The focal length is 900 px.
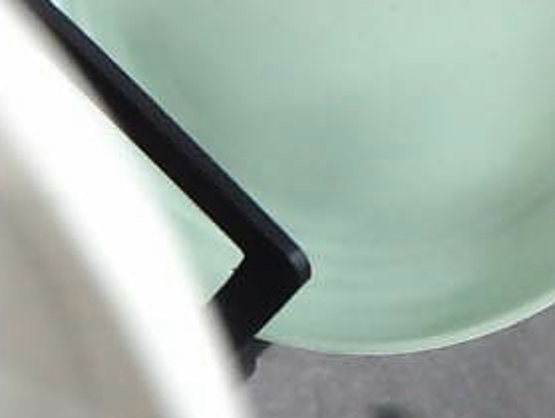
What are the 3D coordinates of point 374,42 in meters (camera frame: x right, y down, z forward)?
(0.026, -0.045, 0.244)

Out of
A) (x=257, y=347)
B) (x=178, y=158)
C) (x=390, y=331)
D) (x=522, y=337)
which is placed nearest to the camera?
(x=178, y=158)

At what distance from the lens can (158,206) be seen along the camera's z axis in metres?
0.258

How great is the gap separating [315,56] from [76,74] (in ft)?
0.216

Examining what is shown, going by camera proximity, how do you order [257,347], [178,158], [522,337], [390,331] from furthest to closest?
[522,337] > [257,347] > [390,331] > [178,158]

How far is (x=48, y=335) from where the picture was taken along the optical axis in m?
0.126

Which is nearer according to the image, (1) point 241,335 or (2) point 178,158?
(2) point 178,158

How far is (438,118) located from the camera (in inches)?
9.44

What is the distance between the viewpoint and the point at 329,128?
0.253 metres

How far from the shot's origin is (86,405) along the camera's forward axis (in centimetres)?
12.6

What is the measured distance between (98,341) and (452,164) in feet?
0.455

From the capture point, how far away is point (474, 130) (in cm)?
23.5

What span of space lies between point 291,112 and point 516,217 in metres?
0.070

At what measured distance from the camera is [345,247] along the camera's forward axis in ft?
0.832

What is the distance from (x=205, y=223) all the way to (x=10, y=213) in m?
0.131

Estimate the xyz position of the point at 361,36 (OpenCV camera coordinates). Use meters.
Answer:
(0.023, -0.047, 0.245)

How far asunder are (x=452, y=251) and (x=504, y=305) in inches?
0.84

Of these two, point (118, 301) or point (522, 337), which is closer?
point (118, 301)

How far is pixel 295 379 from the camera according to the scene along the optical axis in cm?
28.6

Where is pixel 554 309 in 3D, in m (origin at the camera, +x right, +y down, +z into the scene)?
(0.098, 0.036, 0.318)

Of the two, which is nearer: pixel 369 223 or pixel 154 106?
pixel 154 106

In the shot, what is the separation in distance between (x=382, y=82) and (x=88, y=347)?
143 mm

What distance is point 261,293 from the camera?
0.231 meters
